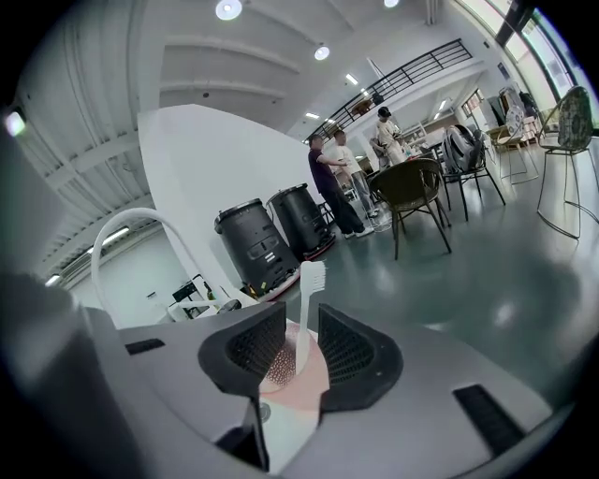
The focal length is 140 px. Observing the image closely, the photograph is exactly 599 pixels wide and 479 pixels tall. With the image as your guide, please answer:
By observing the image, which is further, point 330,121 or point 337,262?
point 330,121

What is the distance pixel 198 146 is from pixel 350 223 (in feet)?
7.976

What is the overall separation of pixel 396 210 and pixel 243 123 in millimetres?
3047

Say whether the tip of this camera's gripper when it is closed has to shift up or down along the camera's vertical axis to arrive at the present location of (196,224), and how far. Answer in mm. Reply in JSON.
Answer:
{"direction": "up", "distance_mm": 139}

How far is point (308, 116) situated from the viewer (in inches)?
188.33

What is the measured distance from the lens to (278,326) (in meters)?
0.086

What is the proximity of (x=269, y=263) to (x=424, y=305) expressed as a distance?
4.250 ft

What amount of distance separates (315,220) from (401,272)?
52.98 inches

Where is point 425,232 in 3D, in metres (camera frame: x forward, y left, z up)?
(1.074, -1.163, 0.024)

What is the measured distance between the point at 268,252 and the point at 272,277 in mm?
264

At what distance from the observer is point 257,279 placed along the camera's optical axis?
132.0 cm

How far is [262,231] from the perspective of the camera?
4.759 ft

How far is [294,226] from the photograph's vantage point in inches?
74.37

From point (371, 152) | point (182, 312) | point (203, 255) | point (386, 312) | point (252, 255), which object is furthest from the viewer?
point (371, 152)

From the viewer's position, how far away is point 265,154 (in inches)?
91.88

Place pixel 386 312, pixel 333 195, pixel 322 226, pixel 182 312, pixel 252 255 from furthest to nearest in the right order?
pixel 182 312 > pixel 322 226 > pixel 333 195 > pixel 252 255 > pixel 386 312

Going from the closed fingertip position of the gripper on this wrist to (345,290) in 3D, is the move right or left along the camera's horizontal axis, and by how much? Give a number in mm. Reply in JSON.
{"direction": "right", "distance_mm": 337}

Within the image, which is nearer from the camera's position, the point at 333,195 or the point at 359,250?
the point at 359,250

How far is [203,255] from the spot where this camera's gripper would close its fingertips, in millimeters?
1122

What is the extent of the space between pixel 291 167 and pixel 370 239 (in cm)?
202.5

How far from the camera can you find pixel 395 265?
3.052 ft

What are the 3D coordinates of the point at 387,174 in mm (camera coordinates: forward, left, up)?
(748, -531, 372)

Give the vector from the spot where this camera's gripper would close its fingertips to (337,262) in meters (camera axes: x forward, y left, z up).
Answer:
(1.369, -0.395, -0.242)

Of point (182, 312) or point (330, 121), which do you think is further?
point (330, 121)

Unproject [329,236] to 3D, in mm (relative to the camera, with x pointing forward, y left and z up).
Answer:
(2097, -431, -18)

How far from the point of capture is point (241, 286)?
170.0 centimetres

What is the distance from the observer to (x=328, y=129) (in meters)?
4.804
